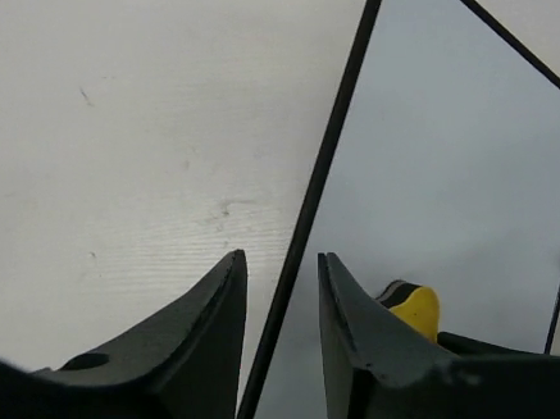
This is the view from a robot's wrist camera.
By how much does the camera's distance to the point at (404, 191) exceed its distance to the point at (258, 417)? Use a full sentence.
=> From the viewpoint, the point at (404, 191) is farther than the point at (258, 417) by approximately 38 millimeters.
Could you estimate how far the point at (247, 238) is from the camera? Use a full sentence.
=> From where the picture was taken, the point at (247, 238) is about 356 millimeters away.
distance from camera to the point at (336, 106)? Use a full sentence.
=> The point at (336, 106) appears at a camera distance of 210 millimeters.
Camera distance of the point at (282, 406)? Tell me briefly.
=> The scene depth at the point at (282, 406) is 209 millimeters.
